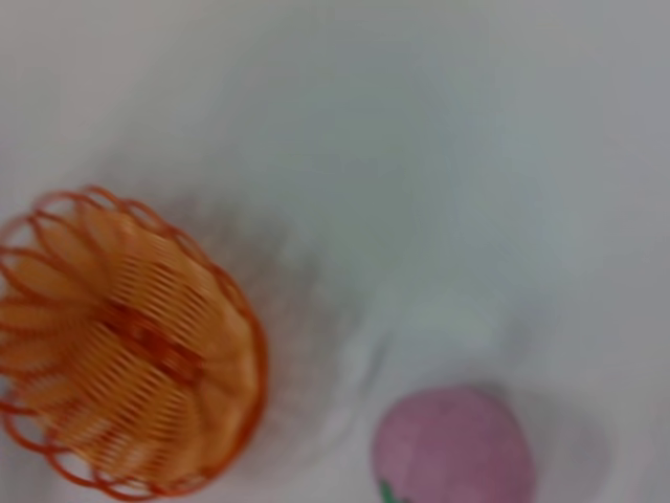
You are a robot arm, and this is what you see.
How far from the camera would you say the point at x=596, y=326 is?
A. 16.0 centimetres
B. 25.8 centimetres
B
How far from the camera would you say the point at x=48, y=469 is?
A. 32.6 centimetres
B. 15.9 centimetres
A
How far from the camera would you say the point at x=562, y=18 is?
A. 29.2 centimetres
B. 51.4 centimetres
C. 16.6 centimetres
A
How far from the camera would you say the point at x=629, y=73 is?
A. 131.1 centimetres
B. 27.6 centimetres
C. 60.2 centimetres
B
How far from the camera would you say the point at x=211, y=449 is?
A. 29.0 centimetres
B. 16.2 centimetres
A
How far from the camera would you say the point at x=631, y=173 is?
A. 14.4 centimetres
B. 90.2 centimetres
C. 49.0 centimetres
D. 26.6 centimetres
D
